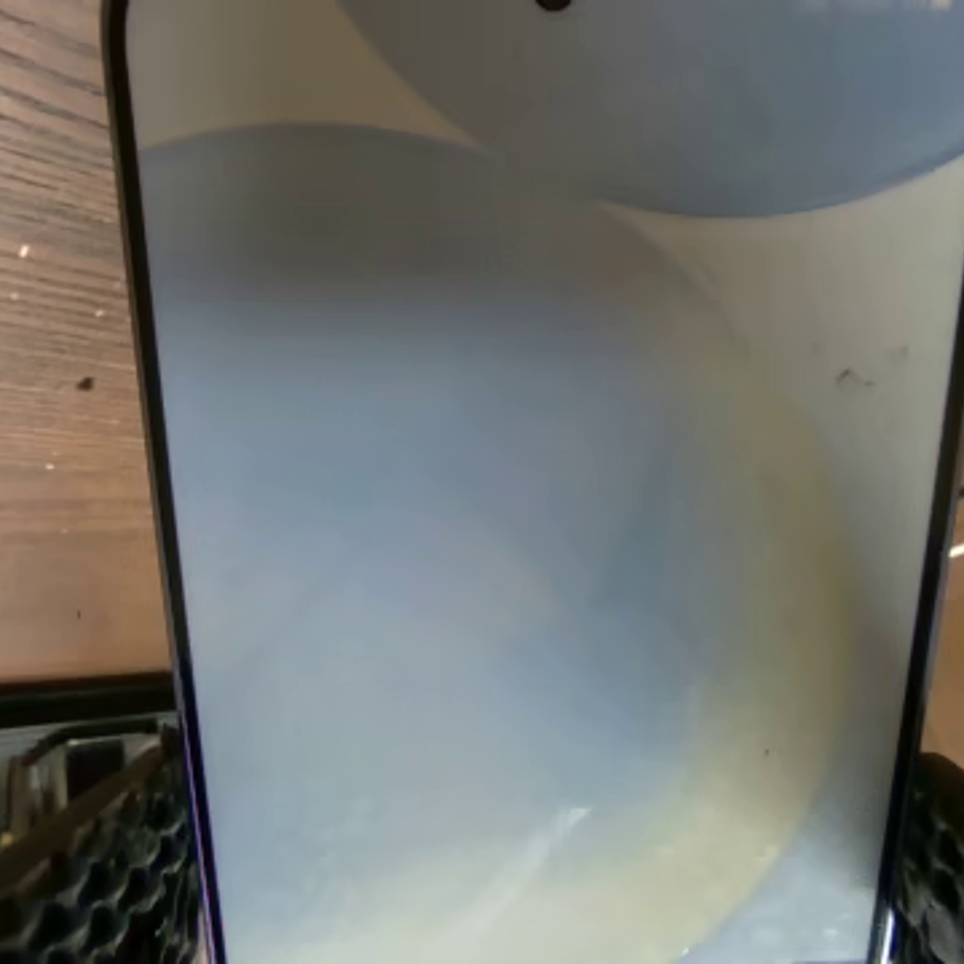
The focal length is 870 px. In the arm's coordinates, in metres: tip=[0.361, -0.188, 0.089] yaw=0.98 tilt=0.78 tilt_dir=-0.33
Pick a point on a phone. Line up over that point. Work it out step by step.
Phone: at (558, 242)
Going straight down, the gripper lands at: (542, 792)
Error right in the image: about 0.010 m
Error up in the image: about 0.042 m
Image right, in the arm's axes = (cos(yaw), sin(yaw)) = (cos(0.98), sin(0.98)) = (0.557, 0.830)
Image up, in the arm's axes = (-sin(yaw), cos(yaw)) = (-0.830, 0.557)
Move = error right * image right + error up * image up = 0.010 * (0.557, 0.830) + 0.042 * (-0.830, 0.557) = (-0.029, 0.032) m
Goal = tip + move = (0.361, -0.188) + (-0.029, 0.032) = (0.332, -0.156) m
Length of the move = sqrt((-0.029)^2 + 0.032^2) = 0.043 m
Lined up before the move (within 0.02 m)? 0.043 >= 0.02, so no
